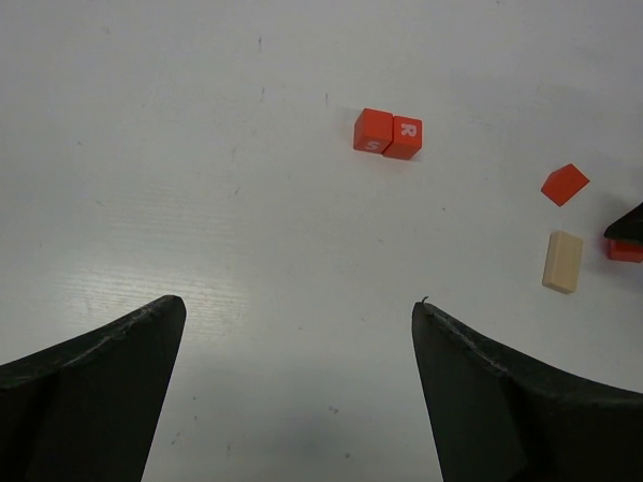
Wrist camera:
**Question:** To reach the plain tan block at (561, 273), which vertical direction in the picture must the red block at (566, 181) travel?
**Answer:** Down

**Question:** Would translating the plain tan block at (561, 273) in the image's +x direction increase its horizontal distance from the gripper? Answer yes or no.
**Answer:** Yes

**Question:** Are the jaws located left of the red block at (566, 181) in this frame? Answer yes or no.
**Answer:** Yes

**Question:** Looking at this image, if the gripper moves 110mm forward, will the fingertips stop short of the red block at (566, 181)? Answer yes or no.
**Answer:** Yes

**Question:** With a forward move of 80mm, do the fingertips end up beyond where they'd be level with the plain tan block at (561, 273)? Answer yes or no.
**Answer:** No

